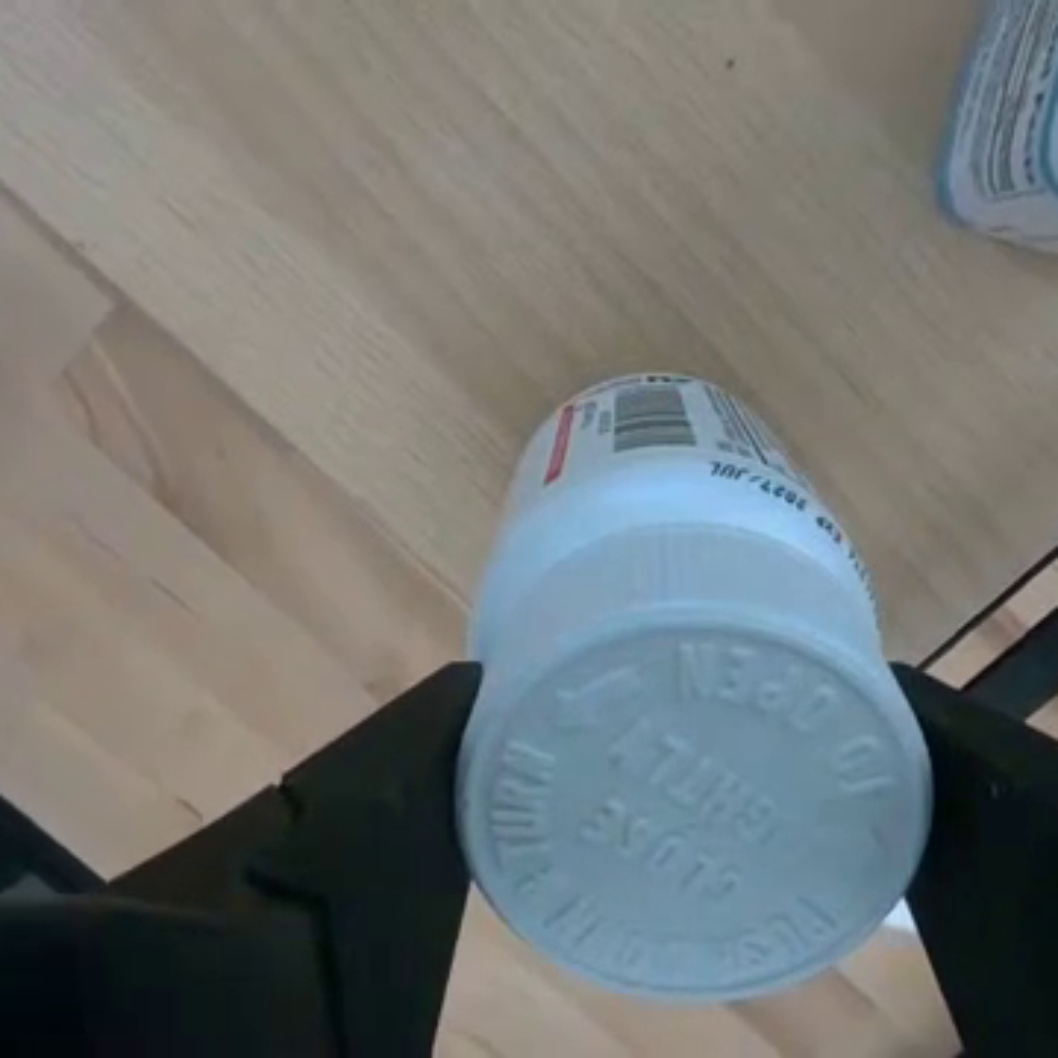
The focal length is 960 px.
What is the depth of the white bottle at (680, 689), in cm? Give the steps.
Real size: about 3.7 cm
Opposite edges: (480, 689), (897, 689)
Apparent size = 897 - 480 = 417 px
Depth = focal length * real size / apparent size = 960 * 3.7 / 417 = 8.5 cm
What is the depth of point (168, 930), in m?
0.041
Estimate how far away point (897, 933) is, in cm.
37.0
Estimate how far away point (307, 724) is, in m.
0.368
